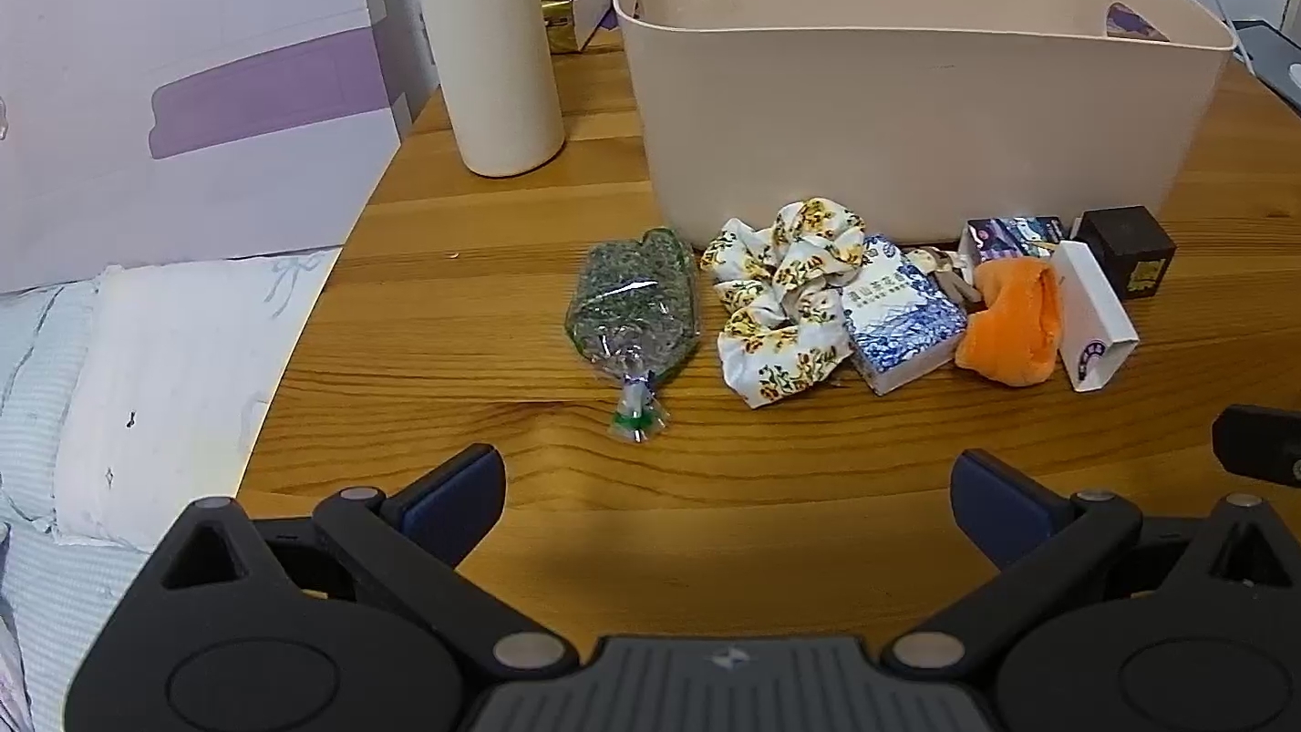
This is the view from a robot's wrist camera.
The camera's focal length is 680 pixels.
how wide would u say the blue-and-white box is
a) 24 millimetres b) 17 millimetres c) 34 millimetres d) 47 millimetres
d

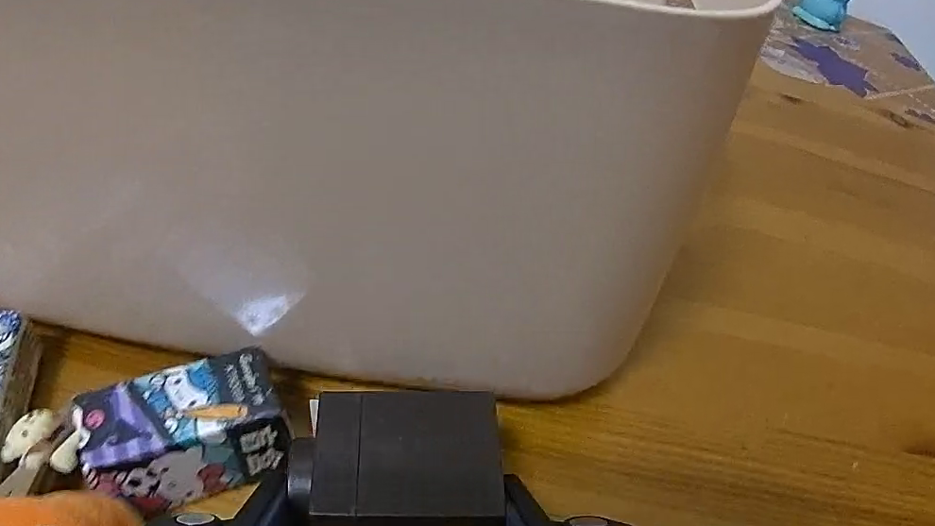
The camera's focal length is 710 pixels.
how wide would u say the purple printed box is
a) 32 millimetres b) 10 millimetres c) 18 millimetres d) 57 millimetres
a

